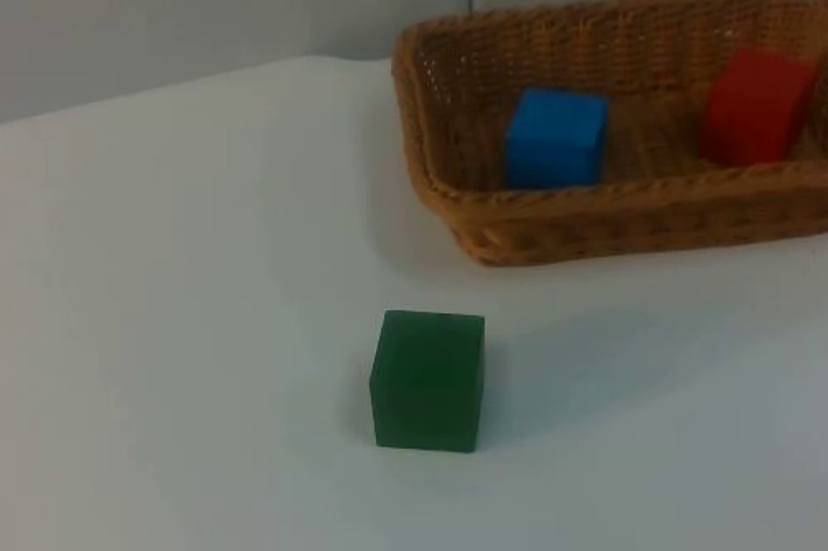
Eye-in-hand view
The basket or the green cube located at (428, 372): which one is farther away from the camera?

The basket.

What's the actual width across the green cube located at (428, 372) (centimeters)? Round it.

5 cm.

